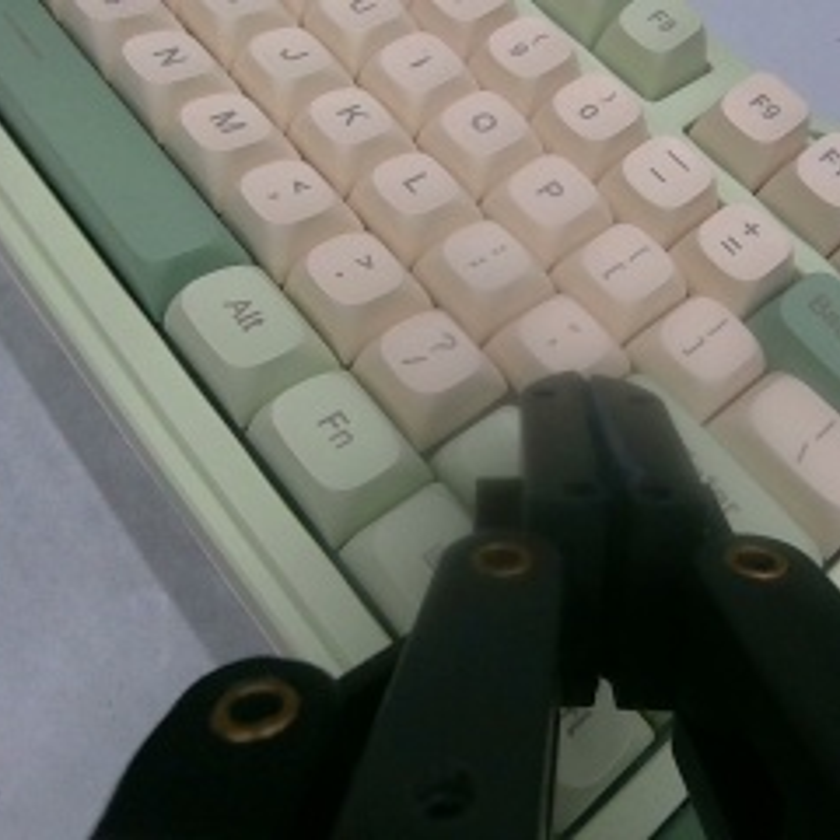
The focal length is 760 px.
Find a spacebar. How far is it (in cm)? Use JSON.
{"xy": [162, 239], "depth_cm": 11.6}
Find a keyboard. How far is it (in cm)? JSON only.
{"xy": [348, 211], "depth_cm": 12.7}
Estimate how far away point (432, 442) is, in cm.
11.0
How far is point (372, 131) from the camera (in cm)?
13.3
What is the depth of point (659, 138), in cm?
13.8
